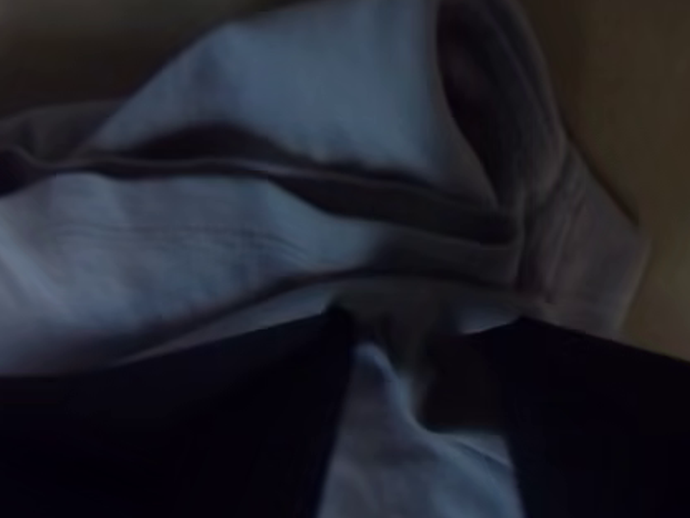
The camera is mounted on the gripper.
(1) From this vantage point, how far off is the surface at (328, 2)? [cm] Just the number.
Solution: 8.0
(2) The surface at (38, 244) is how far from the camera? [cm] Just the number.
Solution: 11.3
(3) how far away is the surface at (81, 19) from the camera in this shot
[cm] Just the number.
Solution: 12.2
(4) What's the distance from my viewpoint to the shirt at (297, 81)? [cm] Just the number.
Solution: 8.6
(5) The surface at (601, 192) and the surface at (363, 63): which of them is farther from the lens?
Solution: surface at (601, 192)
